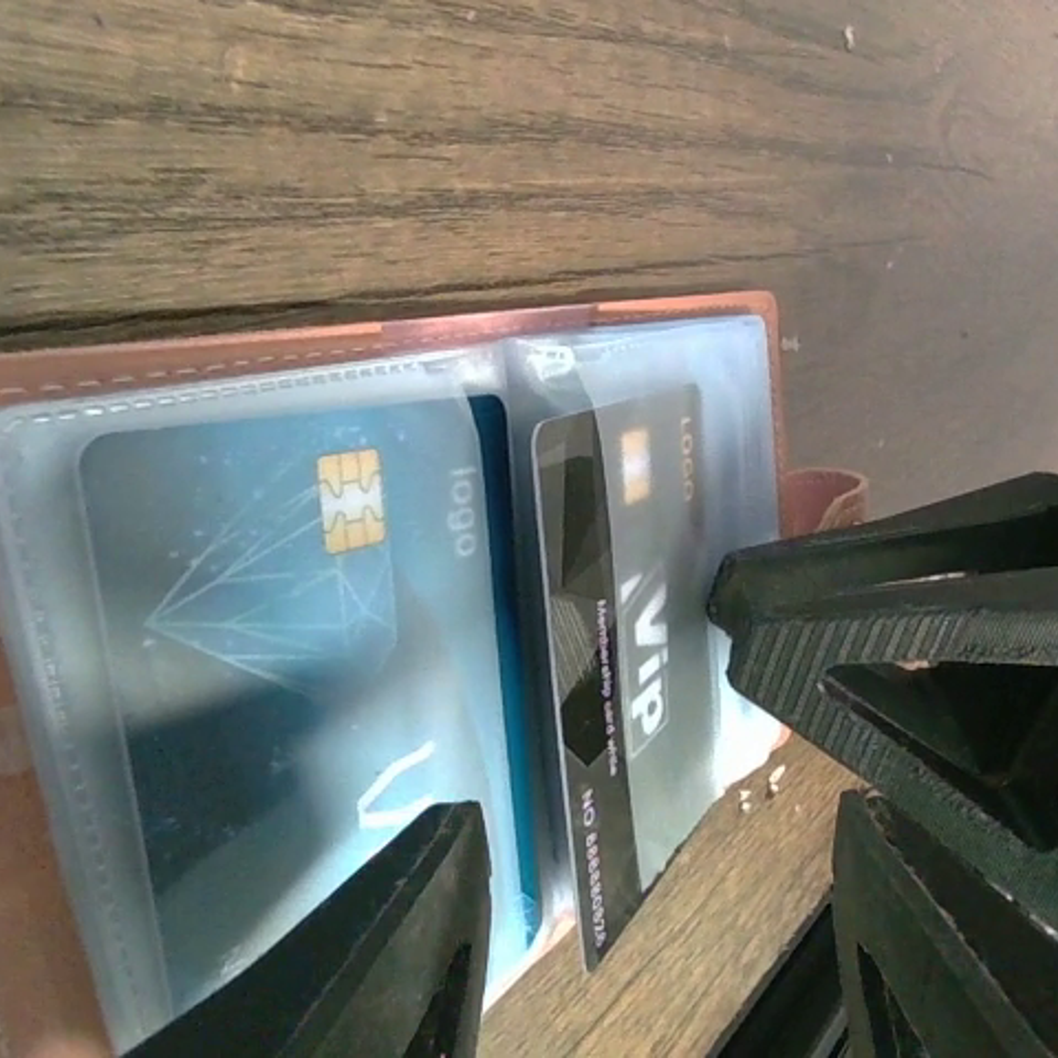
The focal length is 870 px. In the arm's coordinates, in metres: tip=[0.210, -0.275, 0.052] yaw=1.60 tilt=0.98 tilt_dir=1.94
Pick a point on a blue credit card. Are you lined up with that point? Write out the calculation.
Blue credit card: pixel (307, 605)
Spot straight below the gripper: (456, 777)
Error right in the image ≈ -0.021 m
Error up in the image ≈ 0.028 m
Image right, in the arm's axes = (cos(yaw), sin(yaw)) = (cos(1.60), sin(1.60)) = (-0.029, 1.000)
Image up, in the arm's axes = (-sin(yaw), cos(yaw)) = (-1.000, -0.029)
Move = error right × image right + error up × image up = -0.021 × (-0.029, 1.000) + 0.028 × (-1.000, -0.029) = (-0.027, -0.022) m
Target = tip + move = (0.210, -0.275) + (-0.027, -0.022) = (0.183, -0.297) m
Length of the move = √((-0.027)² + (-0.022)²) = 0.035 m
Lined up (within 0.02 m)? 0.035 ≥ 0.02, so no
